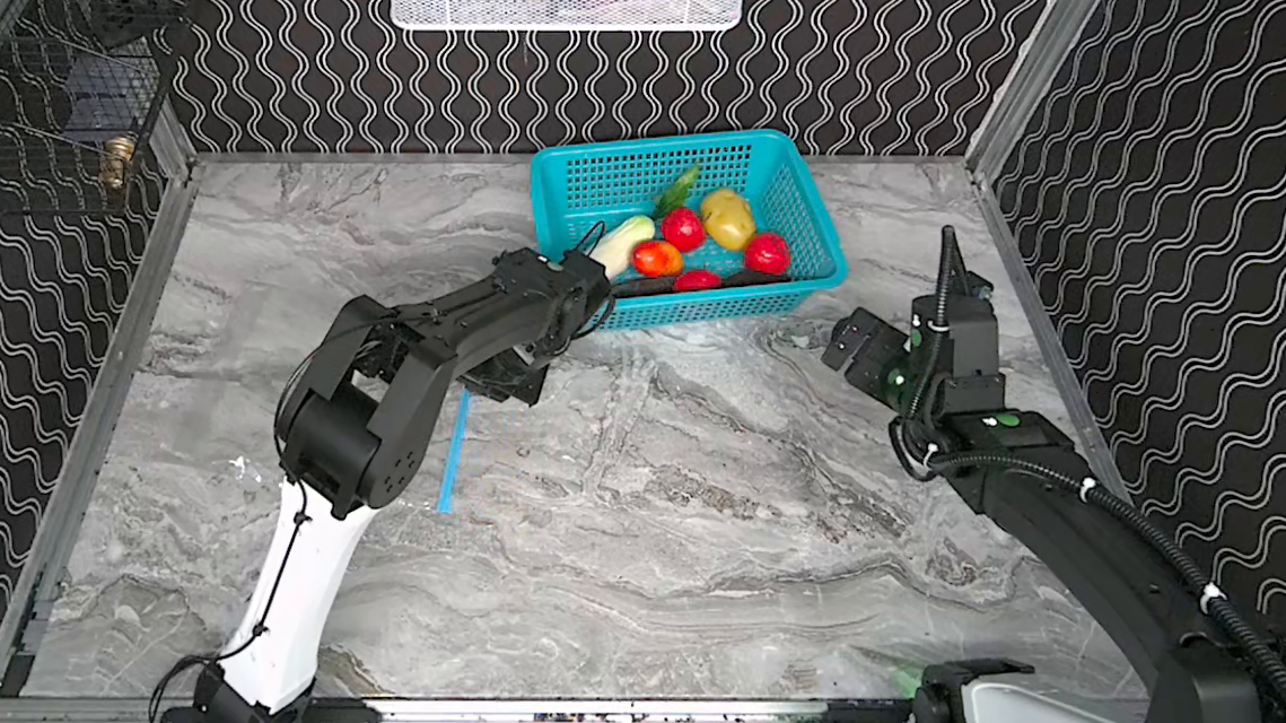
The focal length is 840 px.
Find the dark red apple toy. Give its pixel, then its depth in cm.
(684, 231), 108.3 cm
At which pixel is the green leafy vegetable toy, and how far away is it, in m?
(674, 198), 1.116 m
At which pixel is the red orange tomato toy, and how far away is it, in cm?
(653, 258), 104.9 cm
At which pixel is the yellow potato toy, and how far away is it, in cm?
(726, 218), 110.3 cm
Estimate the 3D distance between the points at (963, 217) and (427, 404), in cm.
90.3
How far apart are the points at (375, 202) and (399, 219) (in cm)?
4.5
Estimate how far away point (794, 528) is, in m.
0.894
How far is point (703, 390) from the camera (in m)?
0.998
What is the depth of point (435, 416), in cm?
60.0
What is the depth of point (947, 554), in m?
0.877
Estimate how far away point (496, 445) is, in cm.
95.4
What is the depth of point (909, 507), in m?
0.908
